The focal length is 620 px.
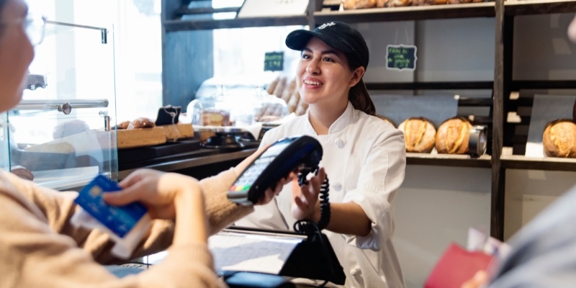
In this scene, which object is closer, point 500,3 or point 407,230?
point 500,3

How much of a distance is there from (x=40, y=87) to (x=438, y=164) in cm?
196

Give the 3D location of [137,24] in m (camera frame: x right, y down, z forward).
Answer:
(-0.94, -0.74, 3.86)

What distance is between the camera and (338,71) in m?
2.02

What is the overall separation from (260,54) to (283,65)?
25 centimetres

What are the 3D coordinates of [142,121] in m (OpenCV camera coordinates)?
(-0.62, -0.10, 2.61)

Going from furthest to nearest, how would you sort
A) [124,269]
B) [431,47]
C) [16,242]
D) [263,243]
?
[431,47]
[263,243]
[124,269]
[16,242]

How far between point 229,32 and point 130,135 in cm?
184

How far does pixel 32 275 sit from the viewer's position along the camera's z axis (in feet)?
2.11

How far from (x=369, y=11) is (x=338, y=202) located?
154 cm

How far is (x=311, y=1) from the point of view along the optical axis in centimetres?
320

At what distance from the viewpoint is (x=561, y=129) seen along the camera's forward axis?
282 centimetres

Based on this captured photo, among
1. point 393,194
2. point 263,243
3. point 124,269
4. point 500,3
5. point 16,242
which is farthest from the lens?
point 500,3

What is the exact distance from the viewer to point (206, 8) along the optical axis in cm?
382

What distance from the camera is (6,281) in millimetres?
637

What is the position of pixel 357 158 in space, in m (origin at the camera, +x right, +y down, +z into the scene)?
(0.23, 0.05, 2.02)

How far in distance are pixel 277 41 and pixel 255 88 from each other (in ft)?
1.74

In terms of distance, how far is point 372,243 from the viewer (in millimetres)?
1775

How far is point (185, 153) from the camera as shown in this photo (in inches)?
113

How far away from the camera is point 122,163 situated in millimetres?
2420

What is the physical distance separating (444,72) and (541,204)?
2.89 ft

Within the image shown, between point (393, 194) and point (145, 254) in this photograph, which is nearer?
point (145, 254)

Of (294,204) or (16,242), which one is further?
(294,204)
